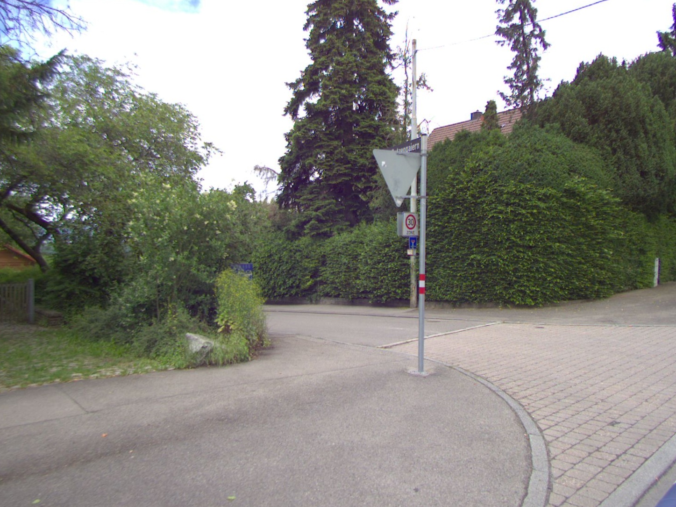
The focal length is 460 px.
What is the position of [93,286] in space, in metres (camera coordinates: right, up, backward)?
(-7.48, -0.97, -13.89)

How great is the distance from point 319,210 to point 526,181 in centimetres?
939

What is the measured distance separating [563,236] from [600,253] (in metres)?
1.42

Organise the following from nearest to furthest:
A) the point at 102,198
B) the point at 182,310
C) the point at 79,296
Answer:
the point at 182,310, the point at 102,198, the point at 79,296

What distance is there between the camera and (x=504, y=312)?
550 inches

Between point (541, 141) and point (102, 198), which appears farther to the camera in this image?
point (541, 141)

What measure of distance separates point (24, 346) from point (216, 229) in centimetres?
434

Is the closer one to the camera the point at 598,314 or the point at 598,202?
the point at 598,314

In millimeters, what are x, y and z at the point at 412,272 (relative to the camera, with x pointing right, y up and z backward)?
(2698, -670, -17066)

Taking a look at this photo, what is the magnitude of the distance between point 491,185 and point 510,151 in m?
1.25

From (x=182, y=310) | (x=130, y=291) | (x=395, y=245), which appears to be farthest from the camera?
(x=395, y=245)

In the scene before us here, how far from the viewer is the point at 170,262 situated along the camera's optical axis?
7.61 m

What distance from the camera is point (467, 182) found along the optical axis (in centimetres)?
1527

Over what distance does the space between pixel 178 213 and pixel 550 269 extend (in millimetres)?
11708

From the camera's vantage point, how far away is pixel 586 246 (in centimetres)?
1500

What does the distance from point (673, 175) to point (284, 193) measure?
16273 millimetres

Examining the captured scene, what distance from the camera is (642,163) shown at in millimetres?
16042

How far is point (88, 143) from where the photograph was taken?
1329 cm

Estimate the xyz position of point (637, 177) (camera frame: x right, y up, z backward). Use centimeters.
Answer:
(994, 242, -1583)

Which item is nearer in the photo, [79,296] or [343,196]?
[79,296]

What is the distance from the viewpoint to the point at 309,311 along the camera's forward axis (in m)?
18.9

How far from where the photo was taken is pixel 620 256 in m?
16.2

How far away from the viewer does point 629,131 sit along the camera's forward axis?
15.6 meters
